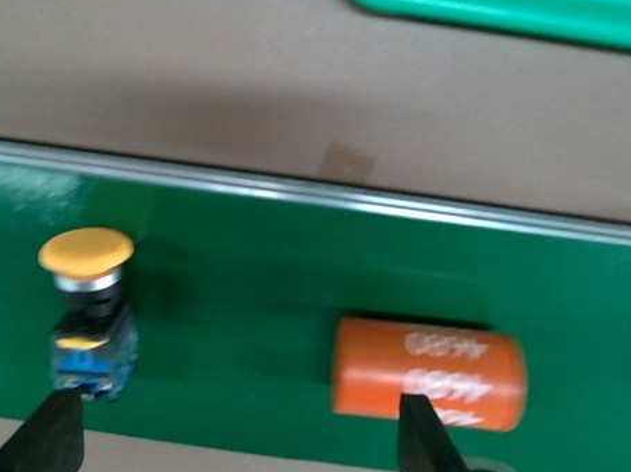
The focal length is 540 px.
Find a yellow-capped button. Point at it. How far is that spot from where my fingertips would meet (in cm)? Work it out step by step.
Where the fingertips would meet: pixel (245, 407), depth: about 16.4 cm
Yellow-capped button: pixel (87, 254), depth: about 23.8 cm
Ahead = object depth - fingertip depth = 23.8 - 16.4 = 7.4 cm
Right of the fingertips: about -7.5 cm
Down from the fingertips: about -4.1 cm
Distance = sqrt(ahead^2 + right^2 + down^2) = sqrt(7.4^2 + (-7.5)^2 + (-4.1)^2) = 11.3 cm
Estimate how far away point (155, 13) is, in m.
0.291
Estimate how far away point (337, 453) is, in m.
0.290
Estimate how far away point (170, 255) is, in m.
0.259
